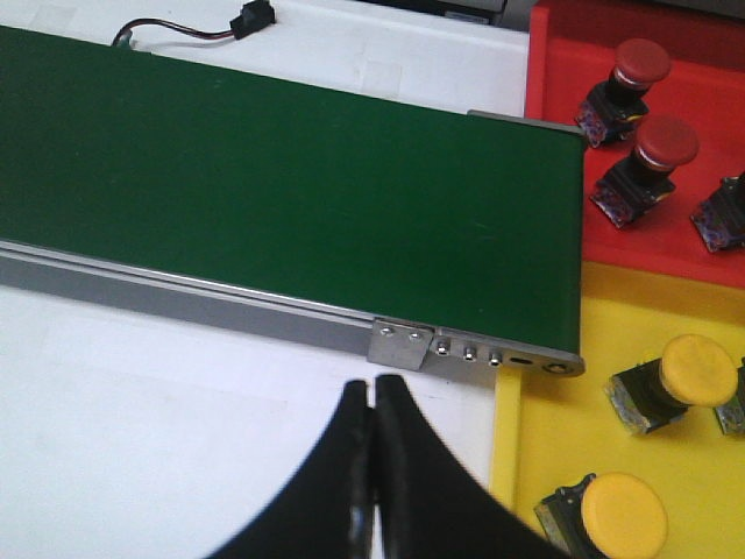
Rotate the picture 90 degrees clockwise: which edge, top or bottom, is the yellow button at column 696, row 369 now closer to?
Bottom.
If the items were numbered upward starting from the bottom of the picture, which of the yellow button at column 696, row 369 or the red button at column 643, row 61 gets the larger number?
The red button.
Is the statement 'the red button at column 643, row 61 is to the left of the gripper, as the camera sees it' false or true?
False.
